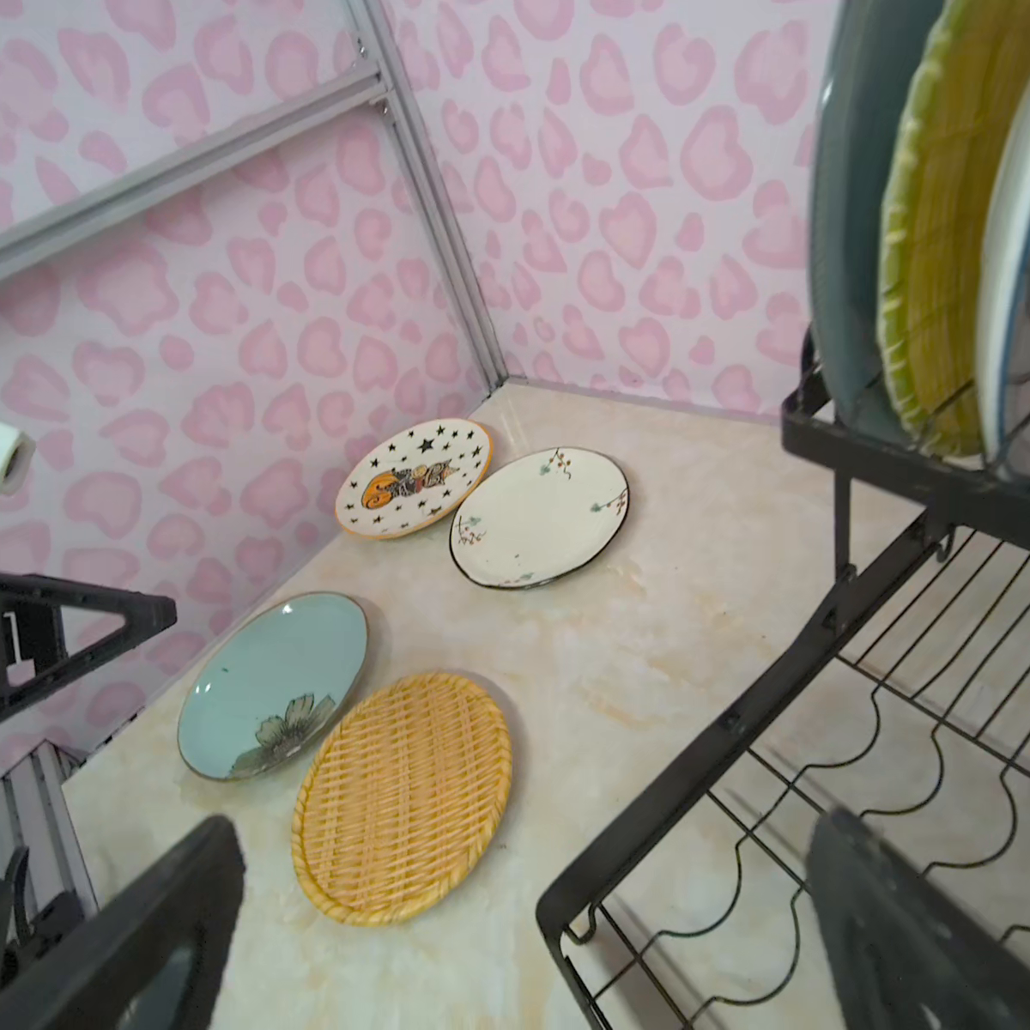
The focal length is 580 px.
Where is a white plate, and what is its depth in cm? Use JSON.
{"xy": [543, 512], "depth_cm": 63.9}
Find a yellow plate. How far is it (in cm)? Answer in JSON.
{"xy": [400, 802], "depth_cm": 44.2}
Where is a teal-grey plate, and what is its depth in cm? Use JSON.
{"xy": [275, 684], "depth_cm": 57.6}
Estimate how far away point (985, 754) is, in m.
0.332
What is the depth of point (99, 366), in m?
0.598
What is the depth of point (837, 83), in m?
0.159
